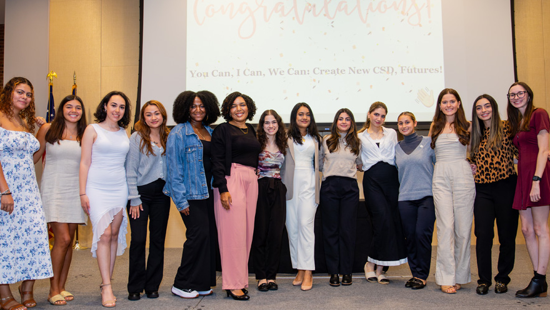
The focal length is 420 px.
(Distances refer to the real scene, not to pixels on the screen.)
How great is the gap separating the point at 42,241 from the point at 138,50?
13.0ft

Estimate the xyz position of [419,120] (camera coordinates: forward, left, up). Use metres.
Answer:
(5.11, -1.73, 0.42)

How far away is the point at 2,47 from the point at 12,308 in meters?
6.93

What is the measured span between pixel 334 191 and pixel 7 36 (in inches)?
221

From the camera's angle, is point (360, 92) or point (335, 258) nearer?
point (335, 258)

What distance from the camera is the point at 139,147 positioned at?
3149 millimetres

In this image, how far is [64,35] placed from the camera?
618cm

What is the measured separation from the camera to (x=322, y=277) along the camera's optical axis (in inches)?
156

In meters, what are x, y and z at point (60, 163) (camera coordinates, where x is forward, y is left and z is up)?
(3.07, 1.57, -0.06)

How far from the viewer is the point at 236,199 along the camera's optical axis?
10.4ft

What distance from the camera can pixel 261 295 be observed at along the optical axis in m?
3.27

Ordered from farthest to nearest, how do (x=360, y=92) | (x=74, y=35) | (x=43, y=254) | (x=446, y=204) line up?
(x=74, y=35) → (x=360, y=92) → (x=446, y=204) → (x=43, y=254)

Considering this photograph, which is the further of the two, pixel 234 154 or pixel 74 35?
pixel 74 35

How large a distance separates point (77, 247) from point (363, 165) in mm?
4211

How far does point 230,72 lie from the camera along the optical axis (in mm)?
5302

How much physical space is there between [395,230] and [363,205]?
1.44 feet

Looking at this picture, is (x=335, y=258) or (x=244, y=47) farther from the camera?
(x=244, y=47)

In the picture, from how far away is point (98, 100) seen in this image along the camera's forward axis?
6097mm

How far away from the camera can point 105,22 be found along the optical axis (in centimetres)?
616

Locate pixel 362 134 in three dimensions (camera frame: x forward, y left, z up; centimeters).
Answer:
(378, -78, 19)

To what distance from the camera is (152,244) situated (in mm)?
3196

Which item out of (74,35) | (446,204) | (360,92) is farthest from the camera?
(74,35)

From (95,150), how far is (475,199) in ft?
9.55
